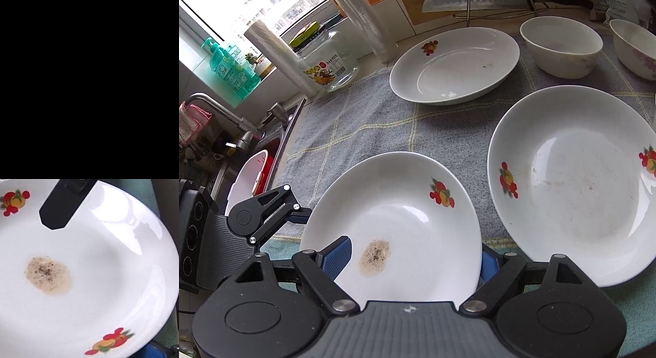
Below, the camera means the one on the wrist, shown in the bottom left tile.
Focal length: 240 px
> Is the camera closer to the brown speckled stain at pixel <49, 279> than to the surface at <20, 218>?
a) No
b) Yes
b
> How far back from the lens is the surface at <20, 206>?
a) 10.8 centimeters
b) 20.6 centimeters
b
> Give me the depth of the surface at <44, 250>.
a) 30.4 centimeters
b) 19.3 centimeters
b
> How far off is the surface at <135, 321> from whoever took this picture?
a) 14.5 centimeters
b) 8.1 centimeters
a
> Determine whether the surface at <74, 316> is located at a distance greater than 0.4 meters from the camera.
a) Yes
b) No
b
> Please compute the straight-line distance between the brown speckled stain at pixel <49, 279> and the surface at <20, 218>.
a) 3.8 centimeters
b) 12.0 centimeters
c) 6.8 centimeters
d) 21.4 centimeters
c
